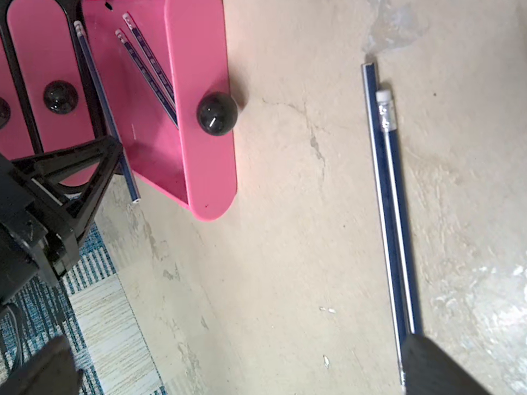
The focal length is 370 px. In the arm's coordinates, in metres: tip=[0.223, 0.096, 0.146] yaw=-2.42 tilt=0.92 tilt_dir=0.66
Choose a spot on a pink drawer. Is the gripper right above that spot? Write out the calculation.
Pink drawer: at (154, 151)
Spot straight below the gripper: (472, 193)
Gap right in the picture: about -0.309 m
Gap up in the picture: about -0.082 m (measured parallel to the ground, though from here the point appears above the landing spot)
Picture right, in the arm's axes = (cos(yaw), sin(yaw)) = (cos(-2.42), sin(-2.42)) = (-0.751, -0.661)
Picture up, in the arm's axes = (-sin(yaw), cos(yaw)) = (0.661, -0.751)
Move = gap right * picture right + gap up * picture up = -0.309 * (-0.751, -0.661) + (-0.082) * (0.661, -0.751) = (0.178, 0.266) m
Goal = tip + move = (0.223, 0.096) + (0.178, 0.266) = (0.401, 0.362) m
Length of the move = sqrt(0.178^2 + 0.266^2) = 0.320 m
Lined up (within 0.02 m)? 0.320 >= 0.02, so no
